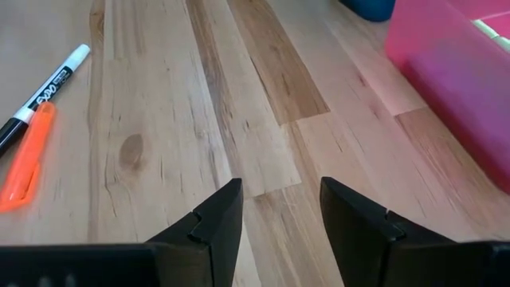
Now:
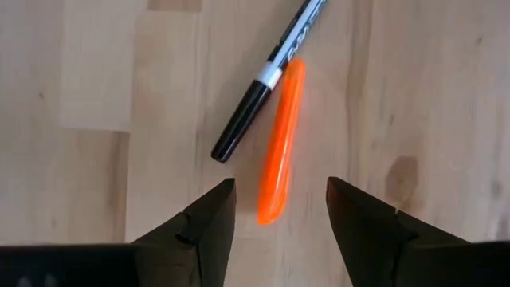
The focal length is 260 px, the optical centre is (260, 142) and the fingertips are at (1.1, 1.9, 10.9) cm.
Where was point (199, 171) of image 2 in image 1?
out of view
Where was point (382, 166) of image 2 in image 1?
[115, 146]
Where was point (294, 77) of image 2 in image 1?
[44, 113]
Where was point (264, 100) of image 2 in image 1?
[18, 129]
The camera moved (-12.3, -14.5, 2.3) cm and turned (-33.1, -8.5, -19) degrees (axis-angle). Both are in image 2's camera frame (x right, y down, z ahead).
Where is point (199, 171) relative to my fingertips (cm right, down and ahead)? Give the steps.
Match in image 1: out of view, so can't triangulate
Depth ≈ 14.6 cm
Right of the camera = (x - centre x) · depth / focal length = (199 - 260) · 14.6 / 260 = -3.4 cm
Down from the camera = (y - centre y) · depth / focal length = (171 - 142) · 14.6 / 260 = 1.6 cm
From the fingertips = (right, down, depth) - fingertips = (-3.4, 1.6, 14.6) - (1.1, 1.9, 10.9) = (-4.5, -0.3, 3.7) cm
Between the fingers? no
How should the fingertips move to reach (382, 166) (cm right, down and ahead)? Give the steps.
Match in image 1: (115, 146)
Lens distortion: small
Without the rotation = (115, 146) rotated by (33.1, 8.5, 19) degrees = (170, -67)
Disparity in y = -67 - 166 = -233 px
Pixels from centre = -67 - 142 = -209 px
Depth = (focal length · move down - pixels from centre · move ahead) / disparity = (260 · (-14.5) - (-209) · 2.3) / (-233) = (-3770 - (-480.7)) / (-233) = -3289.3 / (-233) = 14.1 cm
Right of the camera = (x - centre x) · depth / focal length = (382 - 260) · 14.1 / 260 = 6.6 cm
Down from the camera = (y - centre y) · depth / focal length = (166 - 142) · 14.1 / 260 = 1.3 cm
From the fingertips = (right, down, depth) - fingertips = (6.6, 1.3, 14.1) - (1.1, 1.9, 10.9) = (5.5, -0.6, 3.2) cm
Between the fingers? no
